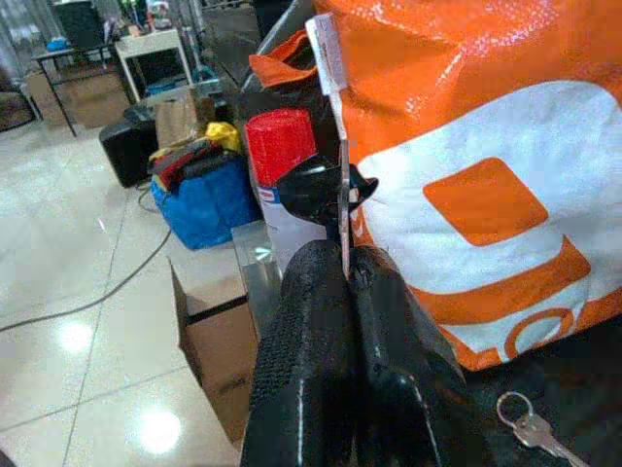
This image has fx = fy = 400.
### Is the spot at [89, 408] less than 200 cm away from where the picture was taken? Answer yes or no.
Yes

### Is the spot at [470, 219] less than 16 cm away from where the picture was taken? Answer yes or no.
No

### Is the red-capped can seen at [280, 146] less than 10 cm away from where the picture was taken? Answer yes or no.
No

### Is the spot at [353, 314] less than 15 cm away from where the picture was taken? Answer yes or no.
Yes

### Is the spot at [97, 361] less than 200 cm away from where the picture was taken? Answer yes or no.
Yes

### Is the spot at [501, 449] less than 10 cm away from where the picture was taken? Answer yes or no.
No

